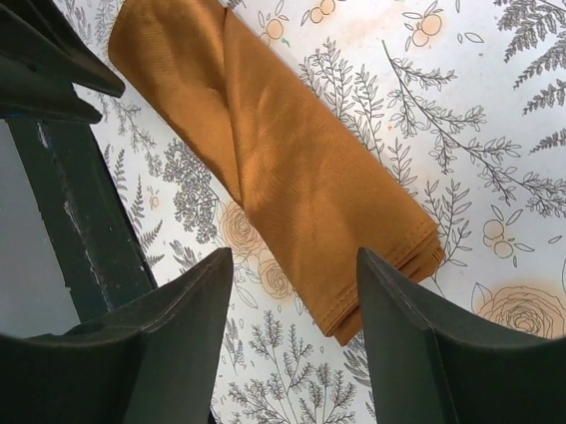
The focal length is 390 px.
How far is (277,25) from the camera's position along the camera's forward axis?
0.779 ft

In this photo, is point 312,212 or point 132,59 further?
point 132,59

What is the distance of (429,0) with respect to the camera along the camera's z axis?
188 millimetres

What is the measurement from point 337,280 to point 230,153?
0.341 feet

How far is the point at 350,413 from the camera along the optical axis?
23.9 centimetres

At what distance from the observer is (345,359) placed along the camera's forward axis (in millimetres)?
237

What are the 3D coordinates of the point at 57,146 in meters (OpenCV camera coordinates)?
(-0.221, -0.065, 0.388)

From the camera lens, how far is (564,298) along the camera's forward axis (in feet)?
0.563

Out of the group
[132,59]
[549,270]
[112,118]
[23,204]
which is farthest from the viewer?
[23,204]

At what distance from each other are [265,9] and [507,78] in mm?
147

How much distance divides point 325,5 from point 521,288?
18.1cm

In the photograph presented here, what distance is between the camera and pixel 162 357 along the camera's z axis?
7.5 centimetres

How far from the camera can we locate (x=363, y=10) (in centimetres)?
20.7

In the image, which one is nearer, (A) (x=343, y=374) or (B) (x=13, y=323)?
(A) (x=343, y=374)

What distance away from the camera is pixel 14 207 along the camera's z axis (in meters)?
0.453

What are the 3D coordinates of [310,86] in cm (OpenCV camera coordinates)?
(1.7, -7.4, 22.9)

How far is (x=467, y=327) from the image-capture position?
7.5 centimetres

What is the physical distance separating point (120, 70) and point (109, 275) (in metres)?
0.185

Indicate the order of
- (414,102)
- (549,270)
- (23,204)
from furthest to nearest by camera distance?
1. (23,204)
2. (414,102)
3. (549,270)

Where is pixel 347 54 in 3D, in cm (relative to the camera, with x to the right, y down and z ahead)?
(3.6, -8.8, 21.5)

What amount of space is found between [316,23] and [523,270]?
0.171 metres

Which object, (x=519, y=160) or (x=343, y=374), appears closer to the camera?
(x=519, y=160)

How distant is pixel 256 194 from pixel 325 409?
0.473 feet
